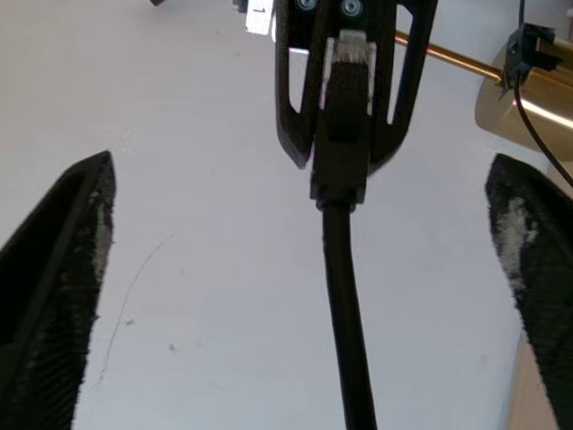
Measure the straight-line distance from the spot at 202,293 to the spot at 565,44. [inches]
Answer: 17 in
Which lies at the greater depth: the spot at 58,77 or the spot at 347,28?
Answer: The spot at 58,77
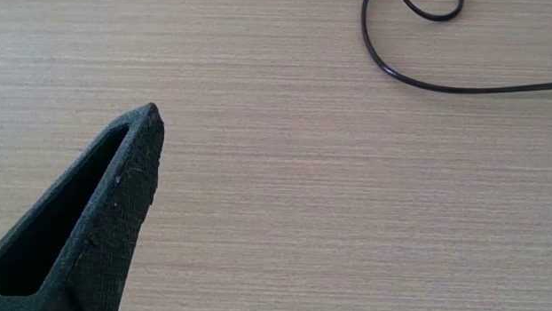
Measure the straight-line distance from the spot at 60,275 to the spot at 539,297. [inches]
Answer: 10 in
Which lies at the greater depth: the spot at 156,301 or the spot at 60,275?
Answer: The spot at 156,301
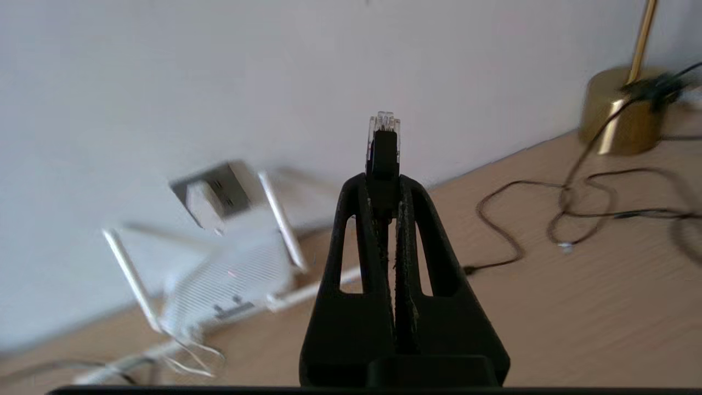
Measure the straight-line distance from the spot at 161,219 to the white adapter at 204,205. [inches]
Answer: 3 in
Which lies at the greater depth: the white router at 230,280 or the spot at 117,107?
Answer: The white router at 230,280
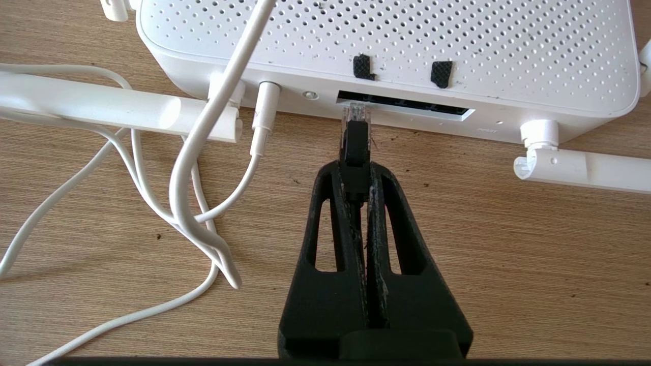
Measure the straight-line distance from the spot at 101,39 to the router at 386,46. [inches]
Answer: 5 in
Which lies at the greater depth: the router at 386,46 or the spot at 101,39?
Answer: The spot at 101,39
